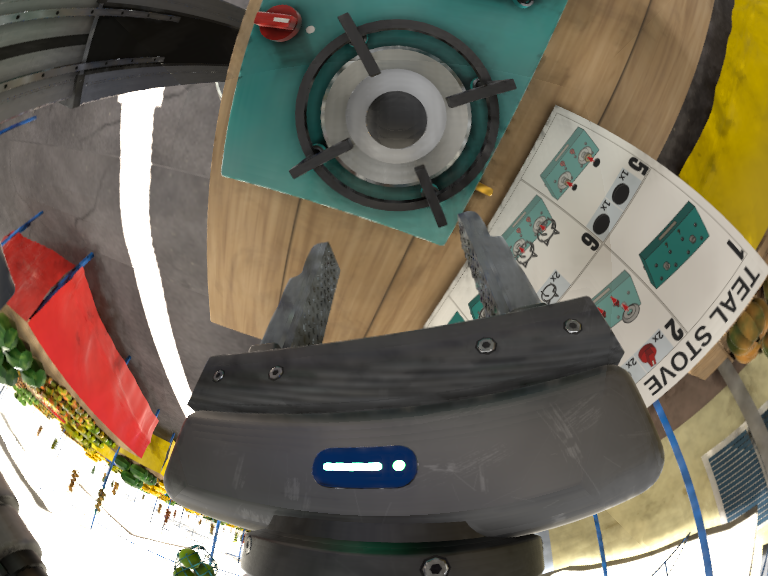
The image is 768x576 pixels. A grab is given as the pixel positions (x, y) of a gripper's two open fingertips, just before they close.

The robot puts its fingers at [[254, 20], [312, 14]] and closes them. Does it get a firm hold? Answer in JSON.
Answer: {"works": true}

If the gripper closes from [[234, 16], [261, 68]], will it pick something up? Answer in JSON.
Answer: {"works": false, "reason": "misses"}

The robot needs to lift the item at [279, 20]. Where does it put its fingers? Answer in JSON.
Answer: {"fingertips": [[264, 49], [301, 0]]}

